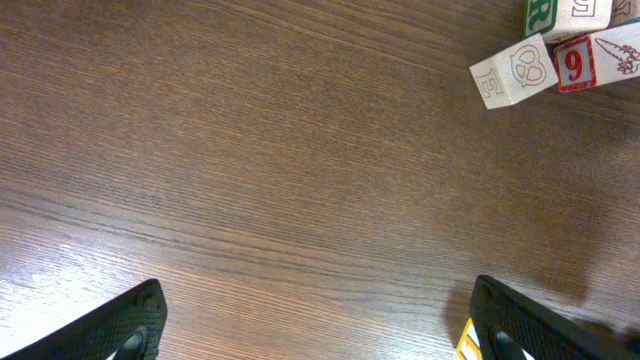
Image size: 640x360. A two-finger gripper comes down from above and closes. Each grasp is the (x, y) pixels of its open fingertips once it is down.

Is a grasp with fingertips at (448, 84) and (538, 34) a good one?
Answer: No

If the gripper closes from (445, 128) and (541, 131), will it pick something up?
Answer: No

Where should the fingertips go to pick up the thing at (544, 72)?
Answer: [[478, 20], [533, 127]]

